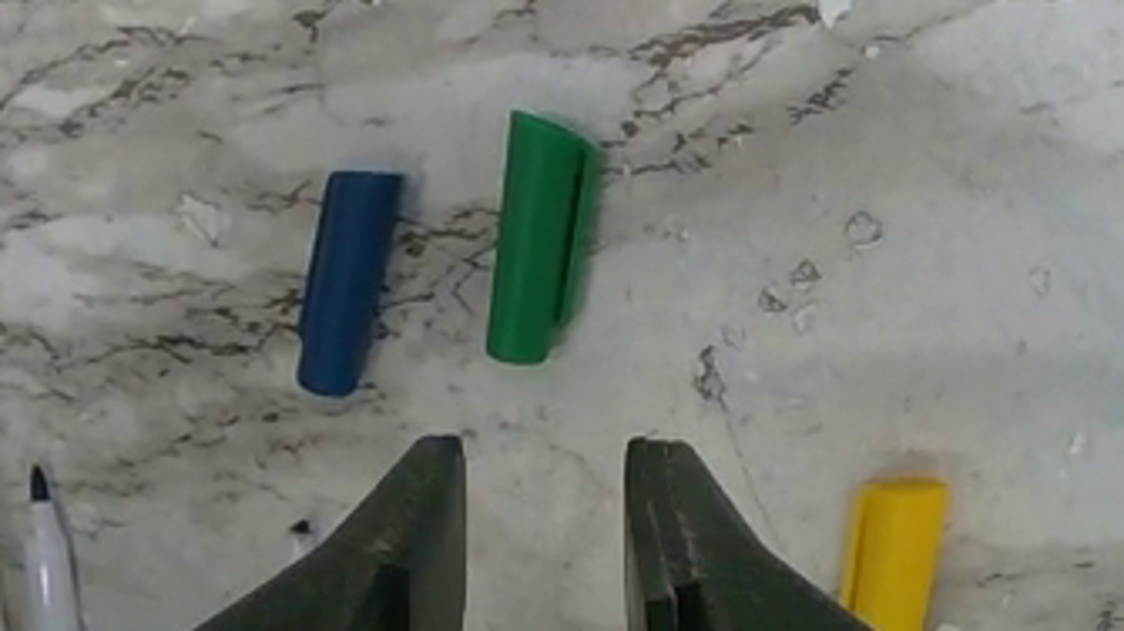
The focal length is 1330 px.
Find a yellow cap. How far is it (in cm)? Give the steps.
Position in the image: (894, 531)
Opposite edges: (848, 553), (934, 569)
Apparent size = √((934 - 848)² + (569 - 553)²) = 87 px
Actual size ≈ 1.4 cm
Depth = focal length · actual size / apparent size = 1330 · 1.4 / 87 = 21.4 cm
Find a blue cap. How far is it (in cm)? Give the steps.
Position in the image: (357, 219)
Opposite edges: (321, 395), (367, 171)
Apparent size = √((367 - 321)² + (395 - 171)²) = 229 px
Actual size ≈ 4.1 cm
Depth = focal length · actual size / apparent size = 1330 · 4.1 / 229 = 23.8 cm
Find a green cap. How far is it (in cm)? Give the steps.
Position in the image: (551, 169)
Opposite edges: (531, 362), (556, 125)
Apparent size = √((556 - 531)² + (362 - 125)²) = 238 px
Actual size ≈ 4.0 cm
Depth = focal length · actual size / apparent size = 1330 · 4.0 / 238 = 22.4 cm
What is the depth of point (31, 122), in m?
0.25
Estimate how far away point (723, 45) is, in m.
0.21
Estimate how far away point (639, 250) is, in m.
0.22
